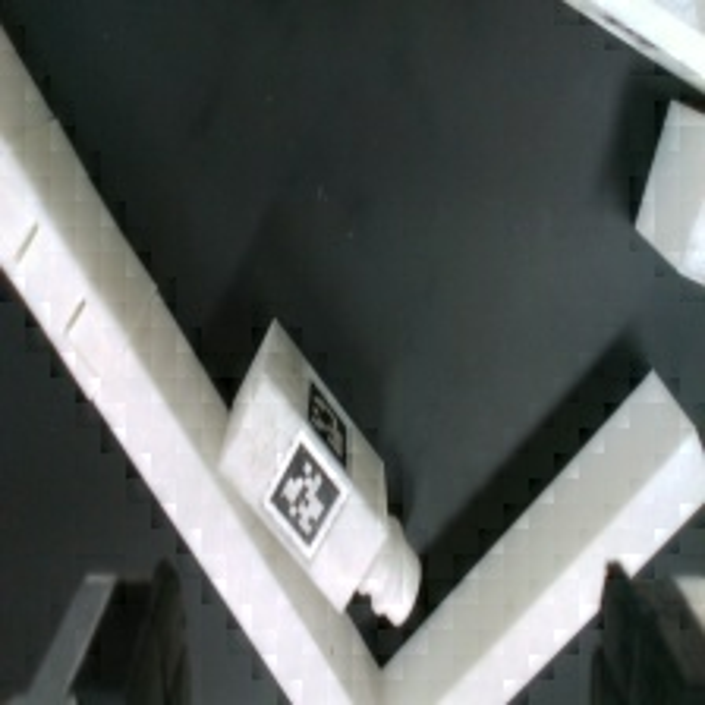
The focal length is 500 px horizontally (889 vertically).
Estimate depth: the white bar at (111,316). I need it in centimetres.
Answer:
17.6
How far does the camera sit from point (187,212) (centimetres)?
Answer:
19.5
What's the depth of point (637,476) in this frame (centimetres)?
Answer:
20.0
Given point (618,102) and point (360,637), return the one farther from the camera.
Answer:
point (360,637)
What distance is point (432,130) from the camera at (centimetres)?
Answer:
19.1
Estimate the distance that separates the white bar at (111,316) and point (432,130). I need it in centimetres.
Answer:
12.3
